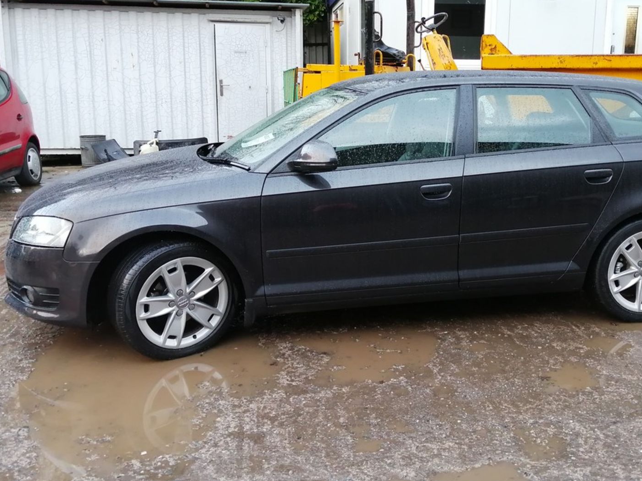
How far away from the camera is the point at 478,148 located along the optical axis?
422cm

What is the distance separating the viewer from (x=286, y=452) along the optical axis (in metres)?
3.16

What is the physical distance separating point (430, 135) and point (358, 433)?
186 cm

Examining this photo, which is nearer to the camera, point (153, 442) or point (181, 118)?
point (153, 442)

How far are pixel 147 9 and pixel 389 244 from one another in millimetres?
8632

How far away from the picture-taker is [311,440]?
10.6 ft

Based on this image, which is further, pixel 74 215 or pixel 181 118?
pixel 181 118

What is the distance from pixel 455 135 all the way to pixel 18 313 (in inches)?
122

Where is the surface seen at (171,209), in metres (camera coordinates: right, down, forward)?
(-0.81, -0.17, 3.90)

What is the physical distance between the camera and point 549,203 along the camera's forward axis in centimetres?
423

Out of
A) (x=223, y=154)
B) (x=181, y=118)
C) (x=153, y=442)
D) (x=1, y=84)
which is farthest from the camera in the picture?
(x=181, y=118)

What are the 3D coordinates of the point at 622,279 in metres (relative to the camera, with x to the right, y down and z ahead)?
(1.95, 0.25, 4.44)

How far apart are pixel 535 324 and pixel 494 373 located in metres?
0.86

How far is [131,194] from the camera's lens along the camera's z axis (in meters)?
3.94

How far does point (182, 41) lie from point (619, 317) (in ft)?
29.3

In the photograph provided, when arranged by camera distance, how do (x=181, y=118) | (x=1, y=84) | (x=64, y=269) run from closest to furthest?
(x=64, y=269) → (x=1, y=84) → (x=181, y=118)

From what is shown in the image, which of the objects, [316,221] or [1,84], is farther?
[1,84]

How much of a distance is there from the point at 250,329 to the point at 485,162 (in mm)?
1808

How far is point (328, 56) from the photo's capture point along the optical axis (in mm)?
14167

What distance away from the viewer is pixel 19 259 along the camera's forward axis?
13.2 feet

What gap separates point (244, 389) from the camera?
12.2 ft

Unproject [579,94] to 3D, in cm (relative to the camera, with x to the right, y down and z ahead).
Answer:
(166, -94, 441)

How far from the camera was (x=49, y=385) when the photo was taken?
3848 millimetres
